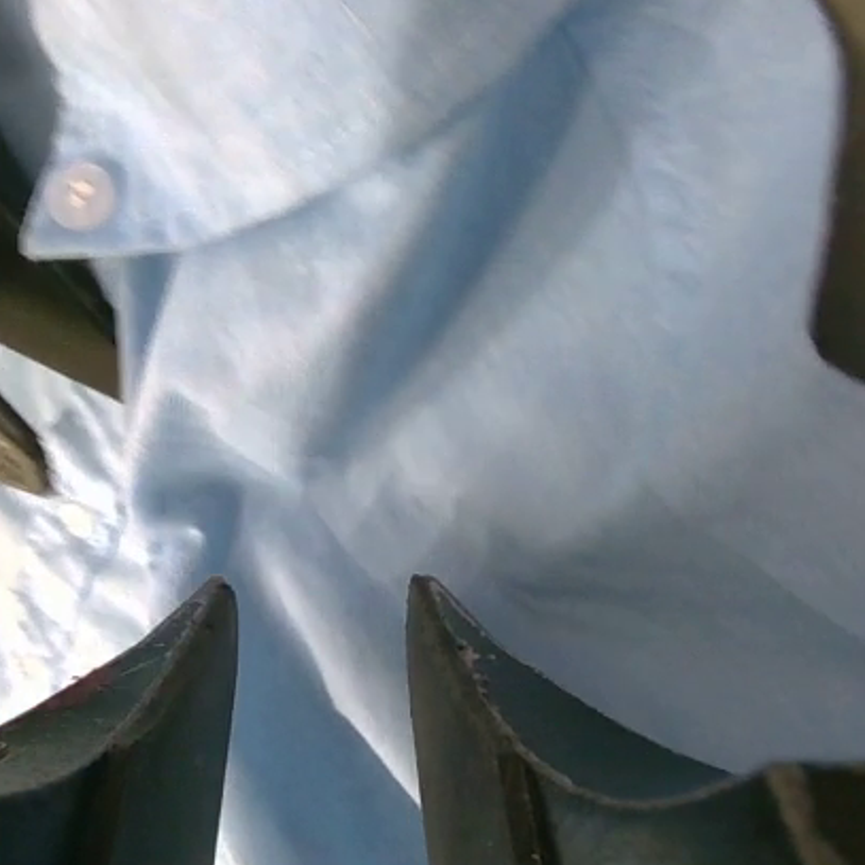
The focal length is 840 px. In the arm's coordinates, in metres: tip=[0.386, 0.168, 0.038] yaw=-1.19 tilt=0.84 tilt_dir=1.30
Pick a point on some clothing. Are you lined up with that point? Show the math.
Clothing: at (458, 249)
Spot straight below the gripper: (373, 562)
Error right in the image ≈ 0.015 m
Error up in the image ≈ 0.060 m
Image right, in the arm's axes = (cos(yaw), sin(yaw)) = (cos(-1.19), sin(-1.19)) = (0.372, -0.928)
Image up, in the arm's axes = (-sin(yaw), cos(yaw)) = (0.928, 0.372)
Move = error right * image right + error up * image up = 0.015 * (0.372, -0.928) + 0.060 * (0.928, 0.372) = (0.061, 0.008) m
Target = tip + move = (0.386, 0.168) + (0.061, 0.008) = (0.447, 0.176) m
Length of the move = sqrt(0.061^2 + 0.008^2) = 0.062 m
Lined up (within 0.02 m)? 0.062 >= 0.02, so no
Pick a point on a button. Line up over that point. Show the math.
Button: at (79, 196)
Spot straight below the gripper: (373, 562)
Error right in the image ≈ -0.045 m
Error up in the image ≈ 0.065 m
Image right, in the arm's axes = (cos(yaw), sin(yaw)) = (cos(-1.19), sin(-1.19)) = (0.372, -0.928)
Image up, in the arm's axes = (-sin(yaw), cos(yaw)) = (0.928, 0.372)
Move = error right * image right + error up * image up = -0.045 * (0.372, -0.928) + 0.065 * (0.928, 0.372) = (0.044, 0.066) m
Target = tip + move = (0.386, 0.168) + (0.044, 0.066) = (0.430, 0.234) m
Length of the move = sqrt(0.044^2 + 0.066^2) = 0.079 m
Lined up before moving (within 0.02 m)? 0.079 >= 0.02, so no
